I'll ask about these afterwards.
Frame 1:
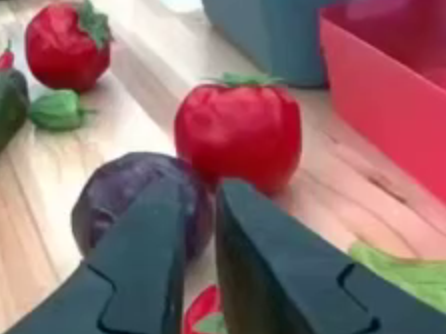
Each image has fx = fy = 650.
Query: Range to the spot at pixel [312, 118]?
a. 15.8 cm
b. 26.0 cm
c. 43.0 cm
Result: c.
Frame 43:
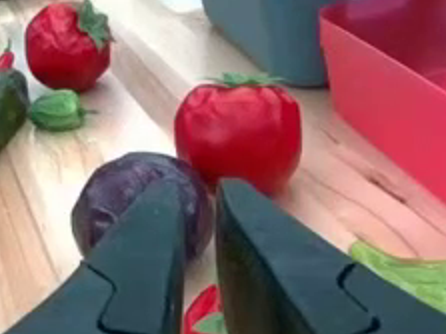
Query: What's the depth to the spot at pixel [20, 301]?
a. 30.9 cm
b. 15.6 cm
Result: a.
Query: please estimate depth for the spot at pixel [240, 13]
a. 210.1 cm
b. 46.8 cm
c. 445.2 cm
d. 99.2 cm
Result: b.
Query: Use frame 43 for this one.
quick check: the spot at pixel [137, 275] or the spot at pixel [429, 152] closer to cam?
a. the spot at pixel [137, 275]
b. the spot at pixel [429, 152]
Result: a.
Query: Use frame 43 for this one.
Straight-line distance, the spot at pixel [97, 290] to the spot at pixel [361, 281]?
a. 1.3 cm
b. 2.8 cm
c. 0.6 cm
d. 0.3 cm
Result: b.
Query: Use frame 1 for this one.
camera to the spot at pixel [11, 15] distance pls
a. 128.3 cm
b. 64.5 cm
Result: b.
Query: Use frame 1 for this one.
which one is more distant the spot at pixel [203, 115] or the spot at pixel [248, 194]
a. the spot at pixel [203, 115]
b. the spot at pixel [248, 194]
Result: a.
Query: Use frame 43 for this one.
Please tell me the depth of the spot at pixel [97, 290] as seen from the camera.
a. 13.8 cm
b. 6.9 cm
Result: b.
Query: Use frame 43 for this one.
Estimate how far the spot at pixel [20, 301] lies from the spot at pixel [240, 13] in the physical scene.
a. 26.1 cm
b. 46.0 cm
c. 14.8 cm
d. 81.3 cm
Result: a.
